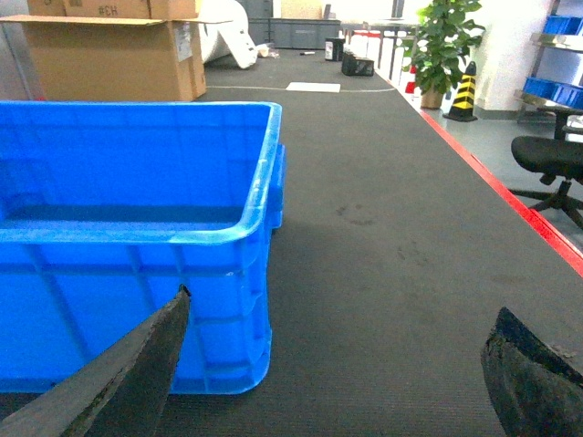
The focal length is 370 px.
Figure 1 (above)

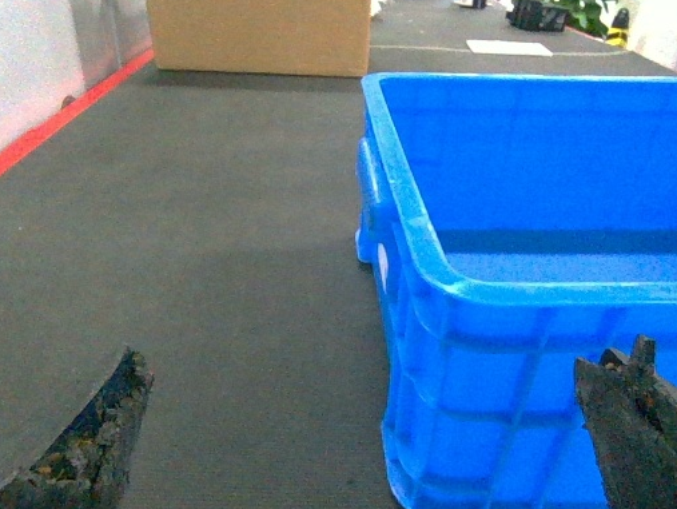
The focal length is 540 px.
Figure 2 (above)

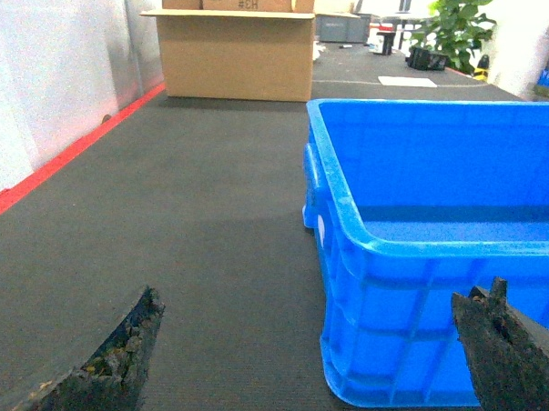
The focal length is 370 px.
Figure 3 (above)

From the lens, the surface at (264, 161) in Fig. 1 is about 330 mm away.
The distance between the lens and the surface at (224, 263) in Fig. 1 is 243 mm.
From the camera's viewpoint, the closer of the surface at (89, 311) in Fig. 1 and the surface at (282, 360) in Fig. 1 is the surface at (89, 311) in Fig. 1.
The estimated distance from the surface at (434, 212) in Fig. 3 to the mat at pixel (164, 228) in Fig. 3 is 397 mm.
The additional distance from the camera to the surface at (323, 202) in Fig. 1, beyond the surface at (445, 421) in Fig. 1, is 333 mm.
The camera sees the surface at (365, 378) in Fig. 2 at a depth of 400 mm.
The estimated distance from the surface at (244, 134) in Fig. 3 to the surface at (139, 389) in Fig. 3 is 840 mm.
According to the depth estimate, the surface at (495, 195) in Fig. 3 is 552 mm from the camera.
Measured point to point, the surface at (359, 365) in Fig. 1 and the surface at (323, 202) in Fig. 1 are 332 mm apart.
